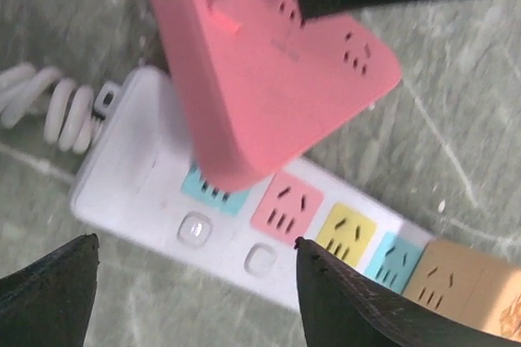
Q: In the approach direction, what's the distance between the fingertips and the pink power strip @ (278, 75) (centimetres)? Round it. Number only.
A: 9
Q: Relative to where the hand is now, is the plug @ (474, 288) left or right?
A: right
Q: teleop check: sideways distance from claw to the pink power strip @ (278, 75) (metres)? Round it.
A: right by 0.03
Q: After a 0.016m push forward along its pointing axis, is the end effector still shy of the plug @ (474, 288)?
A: Yes.
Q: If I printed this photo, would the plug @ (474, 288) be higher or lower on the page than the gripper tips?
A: Lower.
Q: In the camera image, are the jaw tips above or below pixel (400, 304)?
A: Above.
